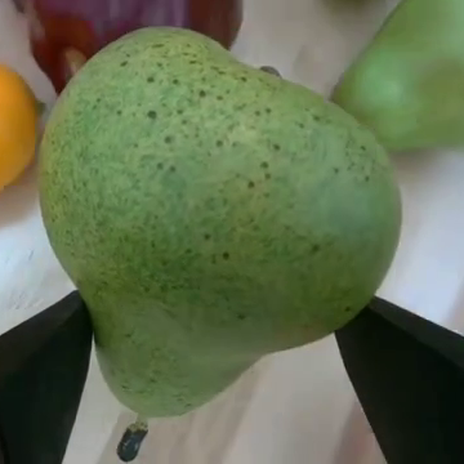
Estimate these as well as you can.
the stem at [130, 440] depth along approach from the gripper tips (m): 0.03
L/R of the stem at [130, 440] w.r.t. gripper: left
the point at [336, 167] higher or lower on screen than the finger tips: higher
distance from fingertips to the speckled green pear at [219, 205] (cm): 5
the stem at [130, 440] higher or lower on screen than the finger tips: lower
